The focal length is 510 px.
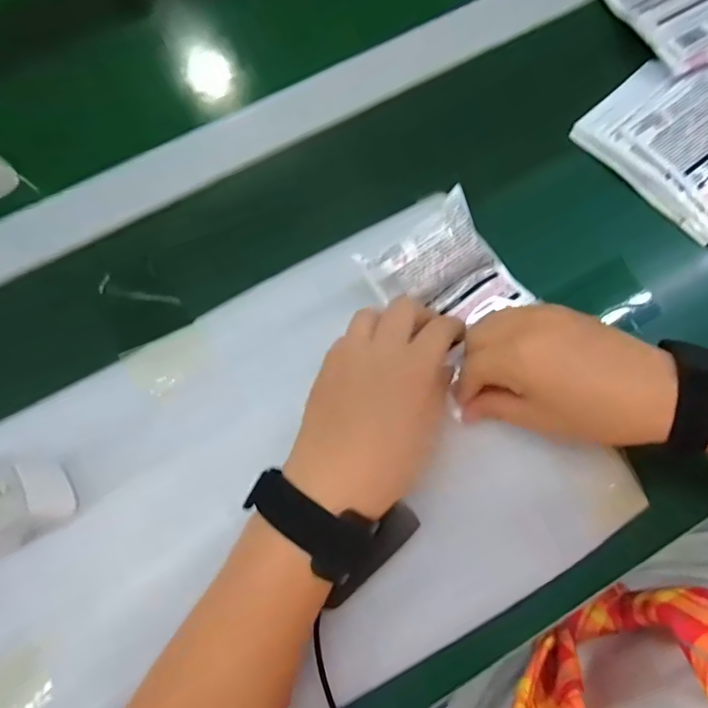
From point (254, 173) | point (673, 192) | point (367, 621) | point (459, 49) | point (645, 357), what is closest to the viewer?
point (645, 357)

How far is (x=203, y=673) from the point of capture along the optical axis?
27.2cm

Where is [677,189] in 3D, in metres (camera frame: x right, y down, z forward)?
(0.250, -0.127, 0.358)

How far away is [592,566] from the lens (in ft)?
1.080

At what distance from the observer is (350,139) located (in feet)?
2.220

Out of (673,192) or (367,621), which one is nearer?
(367,621)

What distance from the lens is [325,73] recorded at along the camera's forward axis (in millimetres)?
671

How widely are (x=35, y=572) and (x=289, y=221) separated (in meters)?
0.499

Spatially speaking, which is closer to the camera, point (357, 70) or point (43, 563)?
point (43, 563)

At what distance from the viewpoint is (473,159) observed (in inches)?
25.44

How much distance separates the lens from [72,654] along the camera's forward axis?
1.100 ft

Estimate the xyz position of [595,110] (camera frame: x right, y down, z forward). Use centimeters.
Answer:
(20.1, -20.2, 39.1)

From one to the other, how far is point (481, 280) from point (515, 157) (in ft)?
1.140

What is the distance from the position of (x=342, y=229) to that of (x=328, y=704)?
0.567 m

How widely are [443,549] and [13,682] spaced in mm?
270

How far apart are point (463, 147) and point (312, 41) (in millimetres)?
490

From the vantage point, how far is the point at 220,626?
277 millimetres

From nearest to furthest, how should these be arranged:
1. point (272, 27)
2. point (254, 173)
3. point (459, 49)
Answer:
point (459, 49) < point (254, 173) < point (272, 27)

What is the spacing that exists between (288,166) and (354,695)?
1.967ft

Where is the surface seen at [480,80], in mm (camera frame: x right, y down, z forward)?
(157, -335, 593)

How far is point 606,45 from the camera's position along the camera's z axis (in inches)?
19.31

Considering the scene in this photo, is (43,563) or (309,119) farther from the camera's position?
(309,119)

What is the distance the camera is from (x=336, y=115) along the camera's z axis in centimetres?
68.8
